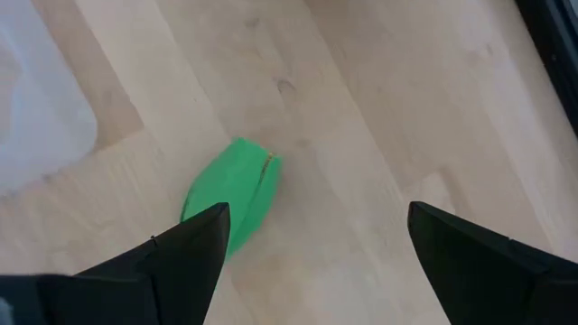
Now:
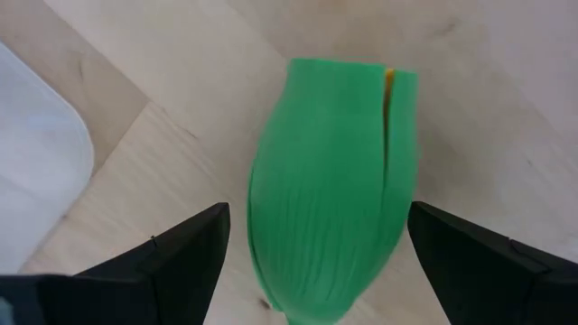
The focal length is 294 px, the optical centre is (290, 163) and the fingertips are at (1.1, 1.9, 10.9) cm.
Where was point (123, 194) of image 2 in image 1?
[101, 174]
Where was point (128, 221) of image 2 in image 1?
[98, 196]
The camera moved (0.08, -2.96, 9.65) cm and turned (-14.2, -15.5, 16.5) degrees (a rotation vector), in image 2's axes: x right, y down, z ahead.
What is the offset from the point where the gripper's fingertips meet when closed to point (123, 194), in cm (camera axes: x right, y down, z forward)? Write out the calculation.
Same point in image 1: (101, 174)
Lens distortion: small
Corrected for the turn = (101, 174) rotated by (14.2, 15.5, -16.5) degrees = (197, 141)
Shift in x = 197 - 123 = 74 px
Pixels from centre = 197 - 290 = -93 px
Depth = (focal length * move right - pixels from centre * move ahead) / shift = (294 * 0.08 - (-93) * 9.65) / 74 = (23.52 - (-897.45)) / 74 = 920.97 / 74 = 12.4 cm
Right of the camera = (x - centre x) * depth / focal length = (123 - 290) * 12.4 / 294 = -7.0 cm
Down from the camera = (y - centre y) * depth / focal length = (194 - 163) * 12.4 / 294 = 1.3 cm
Offset = (right, down, depth) - fingertips = (-7.0, 1.3, 12.4) - (1.1, 1.9, 10.9) = (-8.1, -0.6, 1.5) cm
Between the fingers? no
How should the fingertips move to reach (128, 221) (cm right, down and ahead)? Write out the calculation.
Same point in image 1: (98, 196)
Lens distortion: small
Corrected for the turn = (98, 196) rotated by (14.2, 15.5, -16.5) degrees = (202, 160)
Shift in x = 202 - 128 = 74 px
Pixels from centre = 202 - 290 = -88 px
Depth = (focal length * move right - pixels from centre * move ahead) / shift = (294 * 0.08 - (-88) * 9.65) / 74 = (23.52 - (-849.2)) / 74 = 872.72 / 74 = 11.8 cm
Right of the camera = (x - centre x) * depth / focal length = (128 - 290) * 11.8 / 294 = -6.5 cm
Down from the camera = (y - centre y) * depth / focal length = (221 - 163) * 11.8 / 294 = 2.3 cm
Offset = (right, down, depth) - fingertips = (-6.5, 2.3, 11.8) - (1.1, 1.9, 10.9) = (-7.6, 0.4, 0.9) cm
Between the fingers? no
